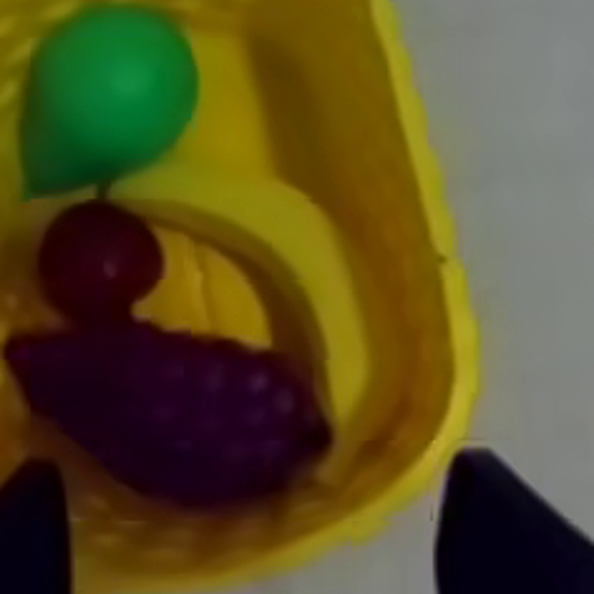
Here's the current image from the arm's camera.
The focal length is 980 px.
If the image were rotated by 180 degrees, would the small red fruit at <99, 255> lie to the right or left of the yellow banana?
Right.
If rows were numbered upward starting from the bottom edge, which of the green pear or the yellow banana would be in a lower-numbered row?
The yellow banana.
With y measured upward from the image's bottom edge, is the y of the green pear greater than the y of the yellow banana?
Yes.
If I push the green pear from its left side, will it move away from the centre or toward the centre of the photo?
Toward the centre.
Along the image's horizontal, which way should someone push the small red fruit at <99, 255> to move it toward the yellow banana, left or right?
Right.
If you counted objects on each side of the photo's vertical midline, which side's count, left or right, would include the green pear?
Left.
